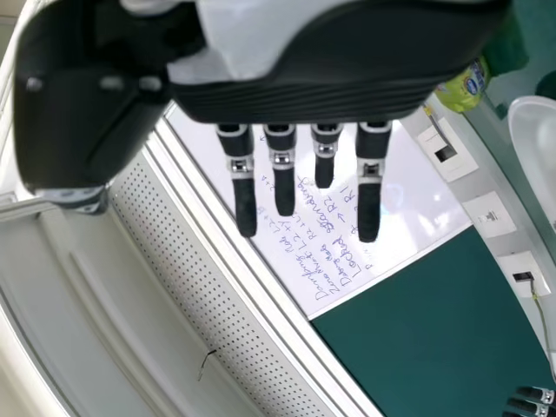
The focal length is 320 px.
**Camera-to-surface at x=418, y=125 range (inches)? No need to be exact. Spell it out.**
Twenty-one inches

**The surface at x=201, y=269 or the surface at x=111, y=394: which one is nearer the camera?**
The surface at x=111, y=394

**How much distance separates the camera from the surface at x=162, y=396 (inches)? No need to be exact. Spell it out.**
Twenty-four inches

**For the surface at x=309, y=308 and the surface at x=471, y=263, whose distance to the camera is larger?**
The surface at x=309, y=308

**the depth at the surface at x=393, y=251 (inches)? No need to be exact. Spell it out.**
Twenty-four inches

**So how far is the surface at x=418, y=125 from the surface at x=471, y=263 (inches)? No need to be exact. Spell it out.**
Eleven inches

